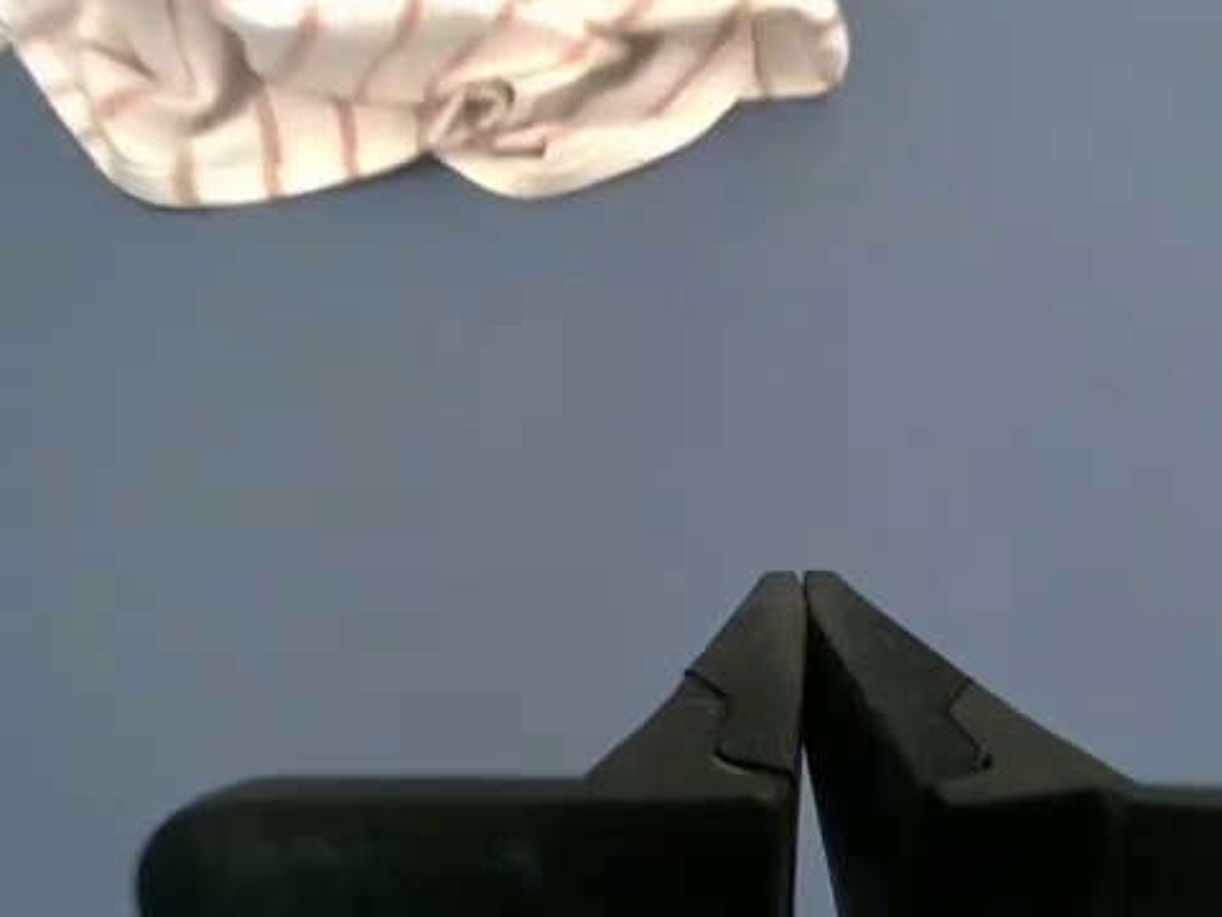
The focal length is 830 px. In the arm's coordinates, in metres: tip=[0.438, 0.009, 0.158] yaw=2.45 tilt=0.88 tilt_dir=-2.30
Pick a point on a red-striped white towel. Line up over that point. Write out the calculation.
Red-striped white towel: at (230, 100)
Going straight down, the gripper lands at: (740, 790)
Offset right in the image ≈ -0.214 m
Offset up in the image ≈ 0.260 m
Image right, in the arm's axes = (cos(yaw), sin(yaw)) = (cos(2.45), sin(2.45)) = (-0.770, 0.638)
Image up, in the arm's axes = (-sin(yaw), cos(yaw)) = (-0.638, -0.770)
Move = offset right × image right + offset up × image up = -0.214 × (-0.770, 0.638) + 0.260 × (-0.638, -0.770) = (-0.001, -0.337) m
Goal = tip + move = (0.438, 0.009) + (-0.001, -0.337) = (0.437, -0.328) m
Length of the move = √((-0.001)² + (-0.337)²) = 0.337 m
Lined up to begin with (within 0.02 m)? 0.337 ≥ 0.02, so no
